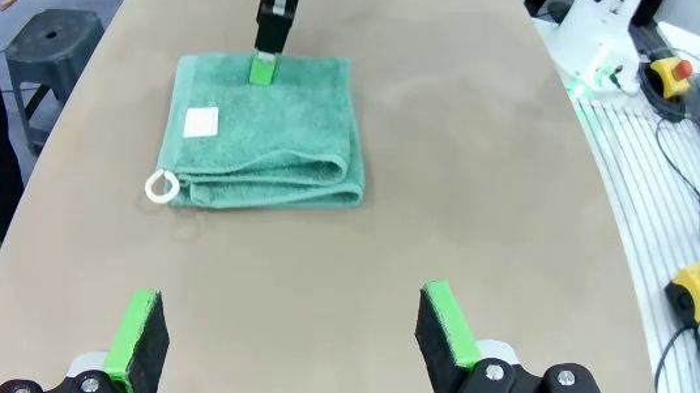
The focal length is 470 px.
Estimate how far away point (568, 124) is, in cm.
50.6
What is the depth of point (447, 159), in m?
0.456
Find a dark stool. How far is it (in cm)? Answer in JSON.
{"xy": [50, 51], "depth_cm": 121.8}
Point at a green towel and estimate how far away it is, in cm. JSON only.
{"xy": [285, 149], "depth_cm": 40.5}
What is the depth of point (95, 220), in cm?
38.7
